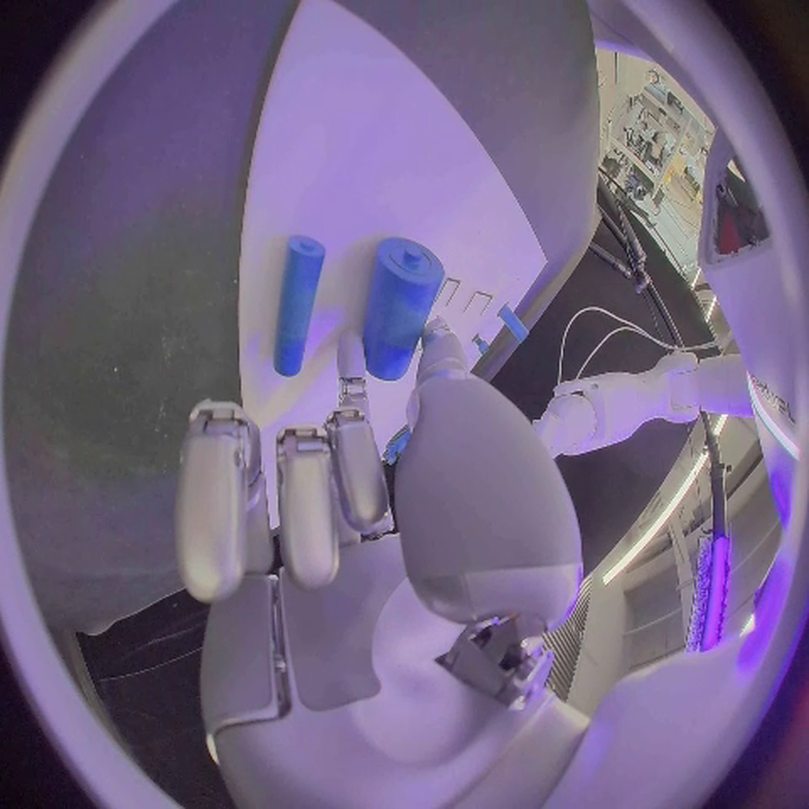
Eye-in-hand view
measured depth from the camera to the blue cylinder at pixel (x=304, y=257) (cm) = 7.1
